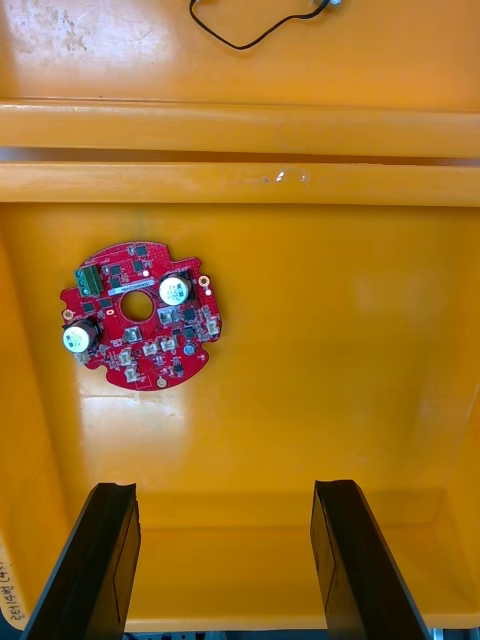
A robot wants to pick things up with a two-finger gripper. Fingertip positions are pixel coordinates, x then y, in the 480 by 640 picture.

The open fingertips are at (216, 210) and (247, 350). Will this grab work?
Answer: No

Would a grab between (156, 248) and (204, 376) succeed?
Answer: Yes

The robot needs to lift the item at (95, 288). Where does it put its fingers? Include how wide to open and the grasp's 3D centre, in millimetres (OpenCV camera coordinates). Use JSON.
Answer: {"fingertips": [[156, 239], [208, 371]], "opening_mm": 90, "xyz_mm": [-27, 0, 235]}

